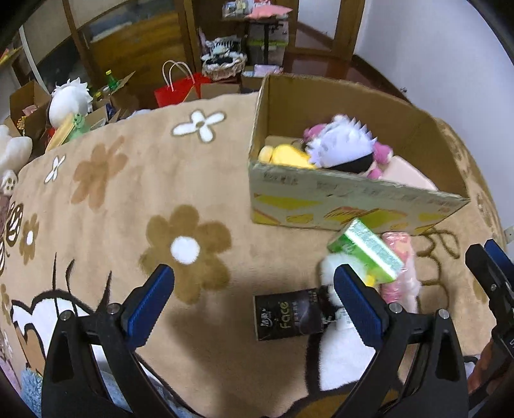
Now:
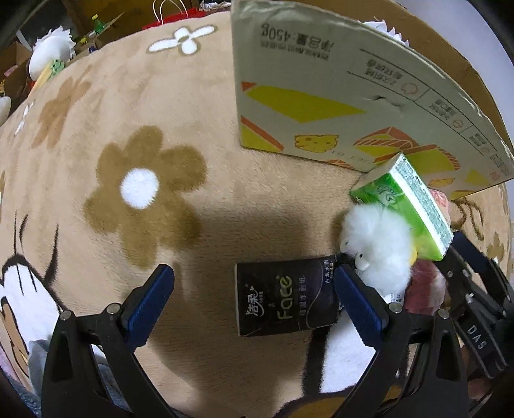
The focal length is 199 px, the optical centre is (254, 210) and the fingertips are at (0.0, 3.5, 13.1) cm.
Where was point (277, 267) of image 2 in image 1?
[279, 296]
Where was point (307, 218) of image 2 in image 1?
[298, 265]
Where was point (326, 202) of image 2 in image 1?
[310, 254]
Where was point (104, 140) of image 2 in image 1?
[150, 212]
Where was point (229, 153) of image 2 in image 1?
[245, 226]
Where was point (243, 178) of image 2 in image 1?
[256, 242]
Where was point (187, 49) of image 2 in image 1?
[205, 137]
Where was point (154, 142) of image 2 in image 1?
[192, 217]
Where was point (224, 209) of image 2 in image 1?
[244, 263]
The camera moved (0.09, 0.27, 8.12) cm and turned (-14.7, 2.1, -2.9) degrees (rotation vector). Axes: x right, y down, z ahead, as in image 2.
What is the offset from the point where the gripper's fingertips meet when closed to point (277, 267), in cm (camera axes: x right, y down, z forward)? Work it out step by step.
Match in image 1: (279, 296)
Lens distortion: too large to triangulate
Depth by eye ≈ 11.1 cm
Right of the camera ≈ 1.4 cm
Down from the camera ≈ 3.3 cm
From the fingertips = (right, down, depth) - fingertips = (1.4, 3.3, 11.1) - (0.0, 3.5, 13.1) = (1.4, -0.2, -2.0) cm
Between the fingers? yes
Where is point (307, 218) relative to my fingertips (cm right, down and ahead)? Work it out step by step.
Match in image 1: (298, 265)
Lens distortion: too large to triangulate
Depth by eye ≈ 13.8 cm
Right of the camera = (x - centre x) · depth / focal length = (307 - 254) · 13.8 / 199 = 3.7 cm
Down from the camera = (y - centre y) · depth / focal length = (218 - 210) · 13.8 / 199 = 0.6 cm
From the fingertips = (right, down, depth) - fingertips = (3.7, 0.6, 13.8) - (0.0, 3.5, 13.1) = (3.7, -2.9, 0.7) cm
Between the fingers? no
